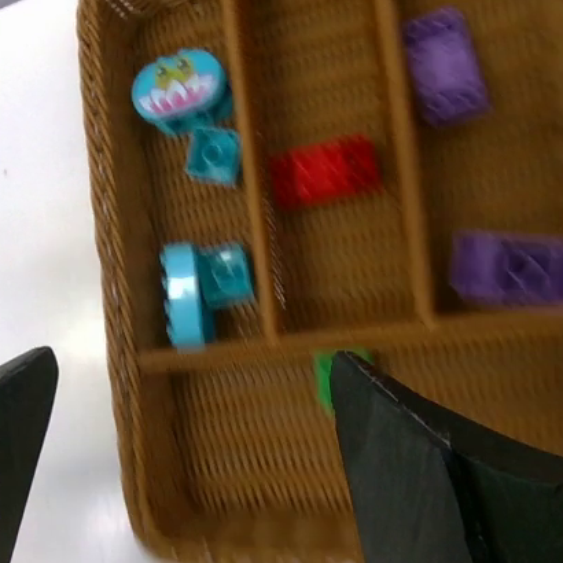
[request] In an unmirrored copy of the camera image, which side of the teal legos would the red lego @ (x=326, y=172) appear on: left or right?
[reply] right
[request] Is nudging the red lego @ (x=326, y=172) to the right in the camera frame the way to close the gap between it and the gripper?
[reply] no
